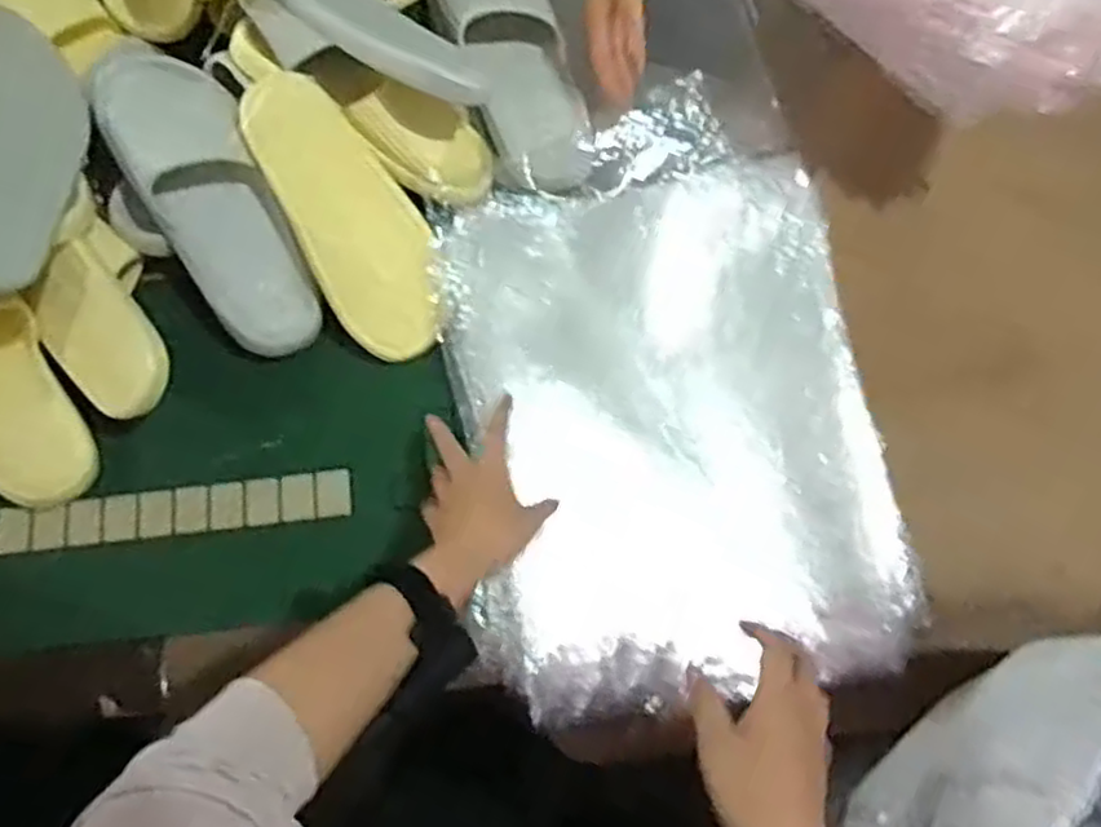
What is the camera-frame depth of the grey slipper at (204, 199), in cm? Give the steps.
Edge pixels: (123, 40), (300, 350)
Real span across the line of sight ≈ 31.0 cm
Span in pixels = √((300 − 123)² + (350 − 40)²) = 357 px
Focal length ≈ 850 px
Depth = focal length × real span / span in pixels = 850 × 31.0 / 357 = 73.8 cm
